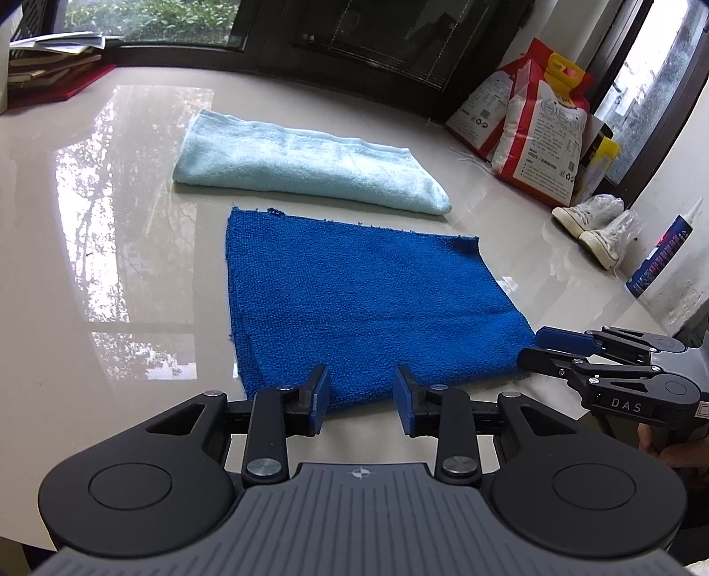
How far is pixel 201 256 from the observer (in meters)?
0.213

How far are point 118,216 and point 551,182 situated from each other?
814 millimetres

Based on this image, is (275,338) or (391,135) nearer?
(275,338)

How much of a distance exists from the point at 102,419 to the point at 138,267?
10.6cm

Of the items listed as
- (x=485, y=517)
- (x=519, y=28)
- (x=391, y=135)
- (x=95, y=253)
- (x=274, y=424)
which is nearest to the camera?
(x=485, y=517)

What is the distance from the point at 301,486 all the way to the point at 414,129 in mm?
812

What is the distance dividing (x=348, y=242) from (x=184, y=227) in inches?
5.31

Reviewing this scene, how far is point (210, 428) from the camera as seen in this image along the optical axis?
7.3 cm

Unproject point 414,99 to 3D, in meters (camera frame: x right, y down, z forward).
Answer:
(0.153, -0.583, 0.881)

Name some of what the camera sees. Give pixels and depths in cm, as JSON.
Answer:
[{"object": "table", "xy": [111, 265], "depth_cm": 17.4}]

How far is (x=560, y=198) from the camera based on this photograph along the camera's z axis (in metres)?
0.690

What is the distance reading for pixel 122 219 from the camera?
0.668 feet

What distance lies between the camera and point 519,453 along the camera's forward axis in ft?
0.213

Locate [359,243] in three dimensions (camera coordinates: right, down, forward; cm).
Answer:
(-0.4, -4.1, 28.1)

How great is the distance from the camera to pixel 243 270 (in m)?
0.213

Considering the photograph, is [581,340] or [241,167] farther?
[241,167]

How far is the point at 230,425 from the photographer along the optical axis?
8.8 centimetres

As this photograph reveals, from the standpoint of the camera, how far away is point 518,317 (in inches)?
11.39
